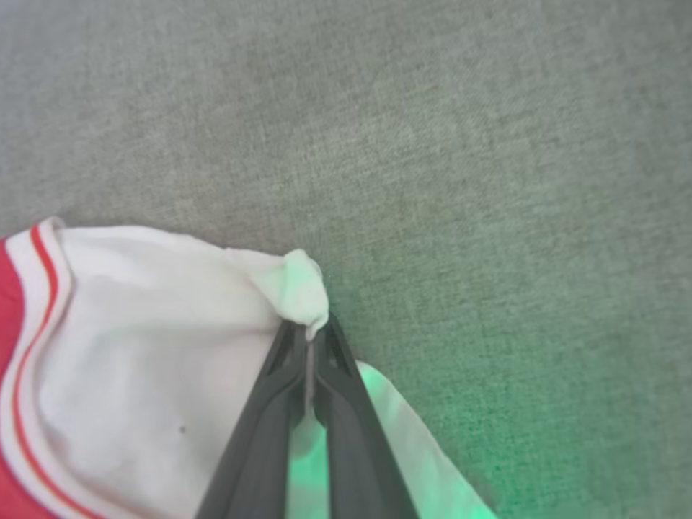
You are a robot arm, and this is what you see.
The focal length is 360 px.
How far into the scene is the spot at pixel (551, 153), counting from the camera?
Estimated at 10 cm.
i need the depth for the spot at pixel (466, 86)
Somewhere near 10 cm.
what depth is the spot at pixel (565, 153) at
Roughly 10 cm.
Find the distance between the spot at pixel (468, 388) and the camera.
Roughly 10 cm.
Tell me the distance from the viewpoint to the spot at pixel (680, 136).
10 cm from the camera.
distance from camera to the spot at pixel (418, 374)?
Roughly 10 cm from the viewpoint.
